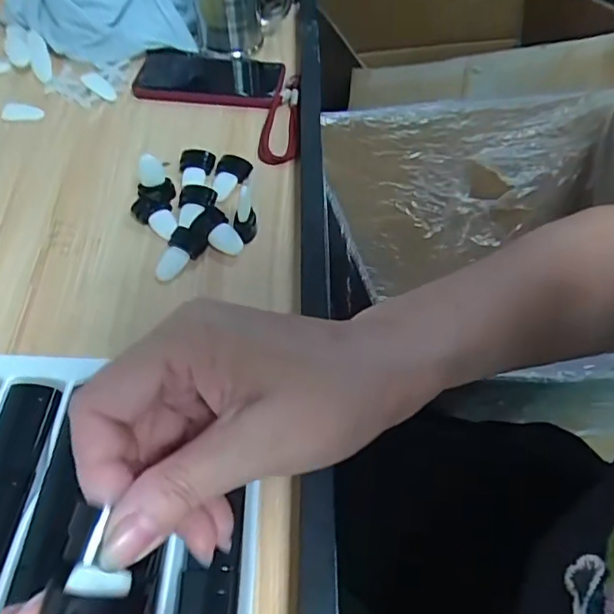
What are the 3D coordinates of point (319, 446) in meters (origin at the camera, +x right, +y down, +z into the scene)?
(0.004, 0.048, 0.184)

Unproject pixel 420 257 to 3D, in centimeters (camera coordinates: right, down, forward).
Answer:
(16.8, -7.3, 80.0)

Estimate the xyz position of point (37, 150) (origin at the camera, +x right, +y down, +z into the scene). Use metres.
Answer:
(-0.280, -0.163, 0.559)

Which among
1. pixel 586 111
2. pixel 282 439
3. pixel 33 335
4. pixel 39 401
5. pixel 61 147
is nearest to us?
pixel 282 439

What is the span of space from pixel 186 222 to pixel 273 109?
18.4 cm

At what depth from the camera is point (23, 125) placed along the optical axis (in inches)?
22.90

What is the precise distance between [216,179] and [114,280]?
14.4 cm

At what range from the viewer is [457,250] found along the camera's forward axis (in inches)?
31.67

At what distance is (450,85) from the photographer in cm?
81.4

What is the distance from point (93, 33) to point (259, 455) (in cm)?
65.4

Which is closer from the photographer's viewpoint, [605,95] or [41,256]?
[41,256]

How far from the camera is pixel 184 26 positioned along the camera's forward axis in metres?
0.652

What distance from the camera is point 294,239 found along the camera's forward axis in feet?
1.556

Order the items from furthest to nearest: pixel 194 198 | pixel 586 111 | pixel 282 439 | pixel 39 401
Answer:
pixel 586 111
pixel 194 198
pixel 39 401
pixel 282 439

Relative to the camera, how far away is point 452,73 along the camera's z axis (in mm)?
787

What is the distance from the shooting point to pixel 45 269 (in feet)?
1.517

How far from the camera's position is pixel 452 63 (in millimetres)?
761

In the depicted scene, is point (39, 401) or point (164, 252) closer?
point (39, 401)

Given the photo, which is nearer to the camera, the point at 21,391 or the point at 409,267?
the point at 21,391

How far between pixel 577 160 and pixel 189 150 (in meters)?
0.563

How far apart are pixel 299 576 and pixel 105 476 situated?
168mm

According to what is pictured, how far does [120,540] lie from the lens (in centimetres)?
17.1

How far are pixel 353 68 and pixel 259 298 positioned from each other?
468 millimetres
